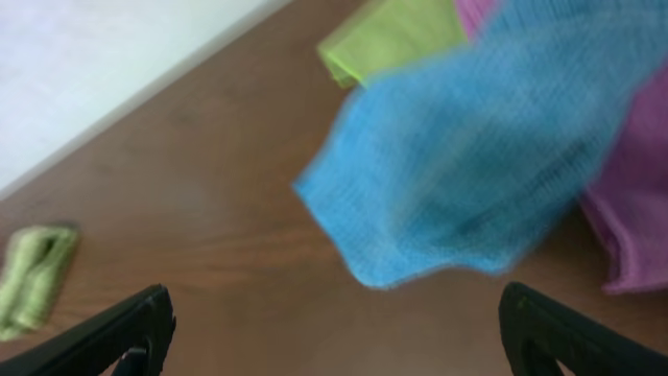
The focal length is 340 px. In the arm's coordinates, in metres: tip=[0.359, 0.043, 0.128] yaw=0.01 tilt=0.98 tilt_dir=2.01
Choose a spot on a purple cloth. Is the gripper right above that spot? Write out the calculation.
Purple cloth: at (624, 198)
Where the gripper would land: (453, 327)
Gap right in the image ≈ 0.094 m
Gap up in the image ≈ 0.053 m
Image right, in the arm's axes = (cos(yaw), sin(yaw)) = (cos(0.01), sin(0.01)) = (1.000, 0.010)
Image up, in the arm's axes = (-sin(yaw), cos(yaw)) = (-0.010, 1.000)
Move = gap right × image right + gap up × image up = 0.094 × (1.000, 0.010) + 0.053 × (-0.010, 1.000) = (0.093, 0.054) m
Target = tip + move = (0.359, 0.043) + (0.093, 0.054) = (0.452, 0.097) m
Length of the move = √(0.093² + 0.054²) = 0.108 m
Lined up (within 0.02 m)? 0.108 ≥ 0.02, so no
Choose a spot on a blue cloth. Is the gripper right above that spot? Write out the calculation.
Blue cloth: at (455, 165)
Where the gripper would land: (453, 327)
Gap right in the image ≈ 0.023 m
Gap up in the image ≈ 0.085 m
Image right, in the arm's axes = (cos(yaw), sin(yaw)) = (cos(0.01), sin(0.01)) = (1.000, 0.010)
Image up, in the arm's axes = (-sin(yaw), cos(yaw)) = (-0.010, 1.000)
Move = gap right × image right + gap up × image up = 0.023 × (1.000, 0.010) + 0.085 × (-0.010, 1.000) = (0.022, 0.085) m
Target = tip + move = (0.359, 0.043) + (0.022, 0.085) = (0.381, 0.128) m
Length of the move = √(0.022² + 0.085²) = 0.088 m
Lined up (within 0.02 m)? 0.088 ≥ 0.02, so no
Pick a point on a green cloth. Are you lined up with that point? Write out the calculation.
Green cloth: at (400, 30)
Where the gripper would land: (453, 327)
Gap right in the image ≈ -0.006 m
Gap up in the image ≈ 0.230 m
Image right, in the arm's axes = (cos(yaw), sin(yaw)) = (cos(0.01), sin(0.01)) = (1.000, 0.010)
Image up, in the arm's axes = (-sin(yaw), cos(yaw)) = (-0.010, 1.000)
Move = gap right × image right + gap up × image up = -0.006 × (1.000, 0.010) + 0.230 × (-0.010, 1.000) = (-0.008, 0.230) m
Target = tip + move = (0.359, 0.043) + (-0.008, 0.230) = (0.351, 0.273) m
Length of the move = √((-0.008)² + 0.230²) = 0.230 m
Lined up (within 0.02 m)? 0.230 ≥ 0.02, so no
